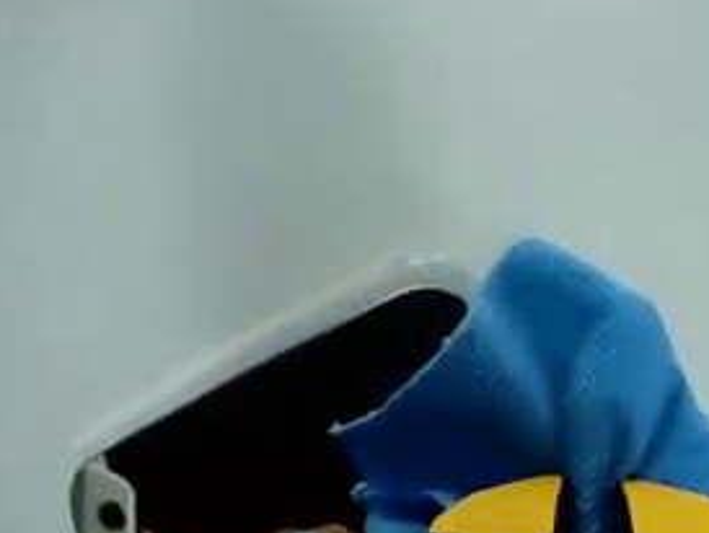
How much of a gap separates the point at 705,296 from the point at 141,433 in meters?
0.177

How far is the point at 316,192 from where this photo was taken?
0.581 feet

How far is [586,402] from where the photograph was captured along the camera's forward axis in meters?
0.102

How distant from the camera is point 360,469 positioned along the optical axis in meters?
0.123

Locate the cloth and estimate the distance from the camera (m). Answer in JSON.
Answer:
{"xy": [547, 394], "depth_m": 0.107}

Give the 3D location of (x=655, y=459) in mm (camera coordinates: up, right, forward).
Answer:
(-42, 60, 97)

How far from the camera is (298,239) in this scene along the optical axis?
17.3cm

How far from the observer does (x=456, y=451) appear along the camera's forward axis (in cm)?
11.3

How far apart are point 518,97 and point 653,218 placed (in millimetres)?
61

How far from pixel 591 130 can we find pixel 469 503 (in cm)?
12.1

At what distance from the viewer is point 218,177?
0.192 metres

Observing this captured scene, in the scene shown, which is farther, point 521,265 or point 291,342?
point 291,342

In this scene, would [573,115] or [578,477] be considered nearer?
[578,477]

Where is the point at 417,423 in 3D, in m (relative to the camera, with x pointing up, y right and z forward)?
(-0.034, 0.012, 0.117)

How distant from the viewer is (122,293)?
0.188m

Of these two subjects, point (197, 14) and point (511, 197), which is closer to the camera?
point (511, 197)

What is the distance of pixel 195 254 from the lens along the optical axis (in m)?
0.183

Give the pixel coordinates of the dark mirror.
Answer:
[262, 433]

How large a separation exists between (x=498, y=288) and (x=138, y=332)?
4.98 inches
